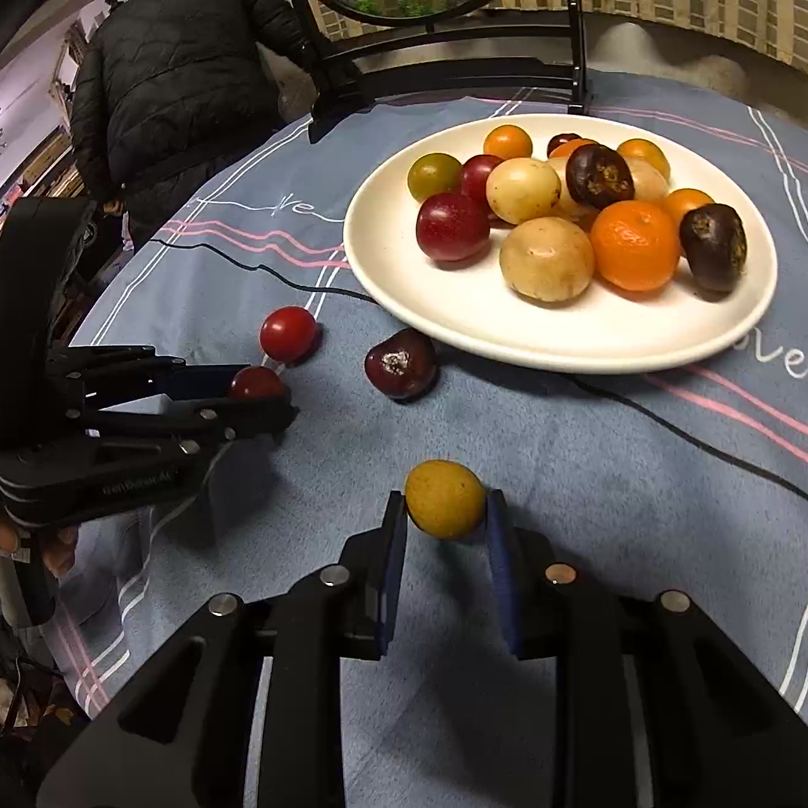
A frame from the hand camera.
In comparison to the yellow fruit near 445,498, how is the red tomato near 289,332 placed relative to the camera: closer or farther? farther
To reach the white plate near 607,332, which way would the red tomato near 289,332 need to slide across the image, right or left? right
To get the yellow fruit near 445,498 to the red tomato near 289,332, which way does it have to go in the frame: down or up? up
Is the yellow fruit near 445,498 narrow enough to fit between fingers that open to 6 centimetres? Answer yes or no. yes
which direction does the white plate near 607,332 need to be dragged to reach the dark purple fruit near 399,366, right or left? left
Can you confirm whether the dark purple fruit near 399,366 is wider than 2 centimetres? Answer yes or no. yes
